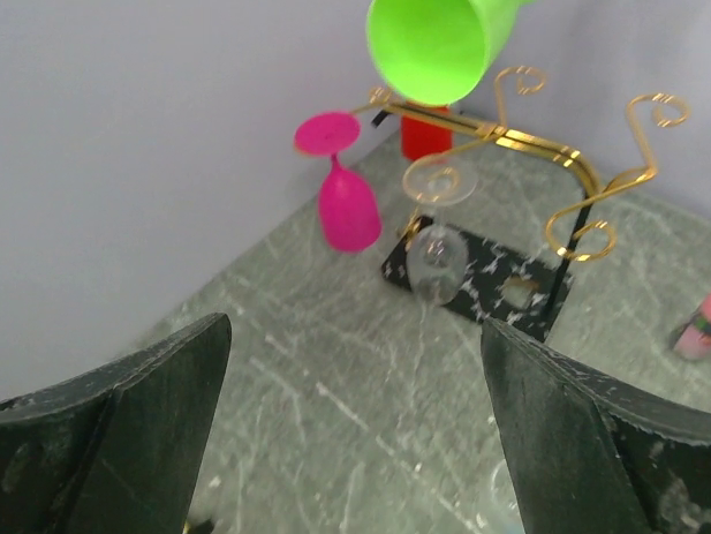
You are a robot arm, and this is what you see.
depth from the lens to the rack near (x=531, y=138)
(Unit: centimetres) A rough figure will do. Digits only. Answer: 46
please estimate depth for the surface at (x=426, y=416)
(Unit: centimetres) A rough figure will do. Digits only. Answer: 59
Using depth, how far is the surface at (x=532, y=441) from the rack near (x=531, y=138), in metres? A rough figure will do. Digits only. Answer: 0.43
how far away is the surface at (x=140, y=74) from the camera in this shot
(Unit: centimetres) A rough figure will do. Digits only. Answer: 51
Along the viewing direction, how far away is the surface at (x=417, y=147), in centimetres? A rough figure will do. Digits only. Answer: 68
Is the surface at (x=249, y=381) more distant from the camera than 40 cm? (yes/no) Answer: Yes.
